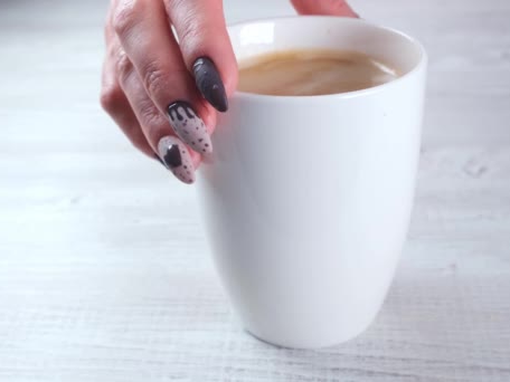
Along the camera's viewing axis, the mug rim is 15.7 inches out.
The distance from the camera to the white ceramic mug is 16.2 inches.
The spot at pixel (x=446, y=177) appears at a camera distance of 23.0 inches.
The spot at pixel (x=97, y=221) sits 22.0 inches from the camera.
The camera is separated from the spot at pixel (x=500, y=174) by 23.0 inches.
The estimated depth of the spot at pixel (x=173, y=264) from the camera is 20.4 inches.
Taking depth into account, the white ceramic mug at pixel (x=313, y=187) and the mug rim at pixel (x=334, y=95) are 1.4 inches apart.
